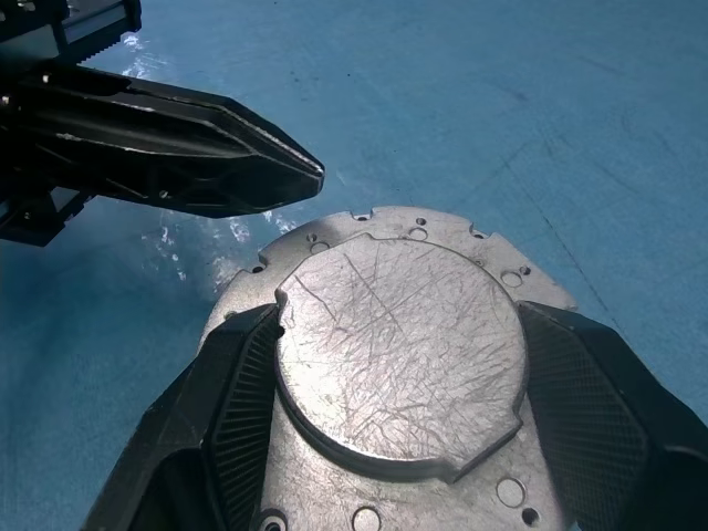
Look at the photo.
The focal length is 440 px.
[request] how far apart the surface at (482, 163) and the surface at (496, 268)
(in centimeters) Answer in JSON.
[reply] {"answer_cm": 9.7}
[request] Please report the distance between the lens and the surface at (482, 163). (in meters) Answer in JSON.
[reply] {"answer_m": 0.195}
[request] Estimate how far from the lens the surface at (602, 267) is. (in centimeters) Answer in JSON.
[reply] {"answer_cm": 16.3}
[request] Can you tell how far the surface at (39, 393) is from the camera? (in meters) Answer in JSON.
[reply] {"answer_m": 0.131}
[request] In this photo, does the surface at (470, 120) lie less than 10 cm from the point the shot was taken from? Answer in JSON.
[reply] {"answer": false}
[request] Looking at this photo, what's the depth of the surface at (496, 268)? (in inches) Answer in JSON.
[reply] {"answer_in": 4.4}
